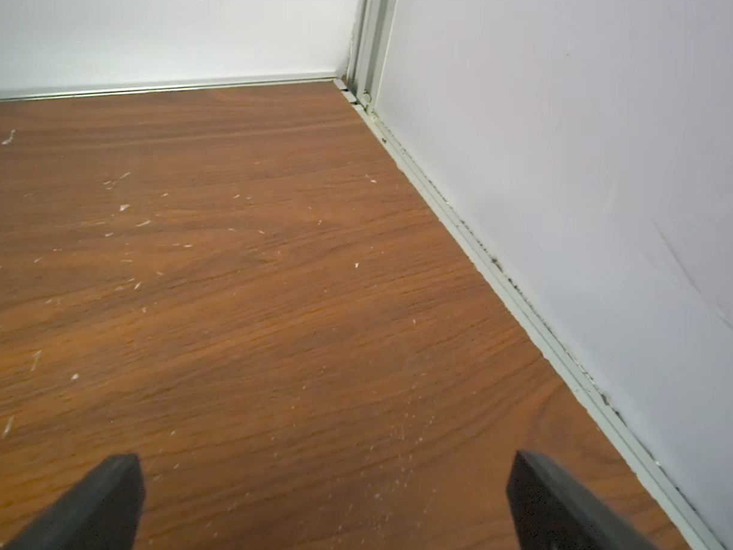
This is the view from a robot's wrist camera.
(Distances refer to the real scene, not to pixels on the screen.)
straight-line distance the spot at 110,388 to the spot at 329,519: 121 mm
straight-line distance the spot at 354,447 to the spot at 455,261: 155 mm
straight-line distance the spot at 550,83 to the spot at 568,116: 26 mm
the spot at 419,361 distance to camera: 247 mm
